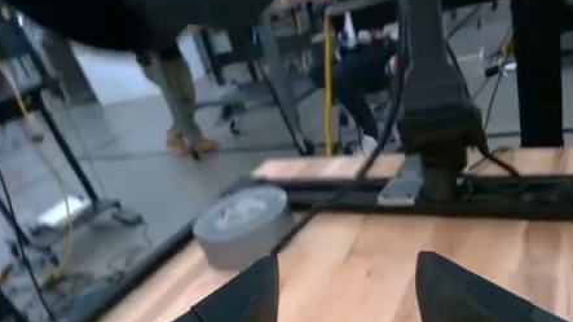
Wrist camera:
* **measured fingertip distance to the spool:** 44 cm
